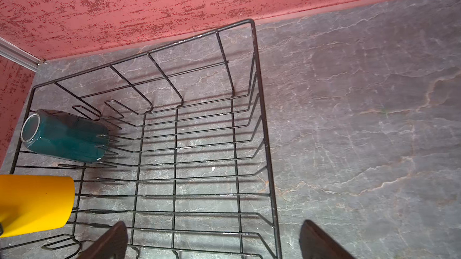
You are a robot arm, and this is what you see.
The yellow mug at pixel (28, 203), when compared with the dish rack at pixel (181, 178) in the photo, sits on the left.
Compared with the teal mug at pixel (60, 134), the dish rack at pixel (181, 178) sits to the right in the photo.
the on-screen vertical direction for getting the teal mug at pixel (60, 134) to the yellow mug at pixel (28, 203) is down
Sliding the dish rack at pixel (181, 178) over to the teal mug at pixel (60, 134) would move it in the image in this vertical direction: up.
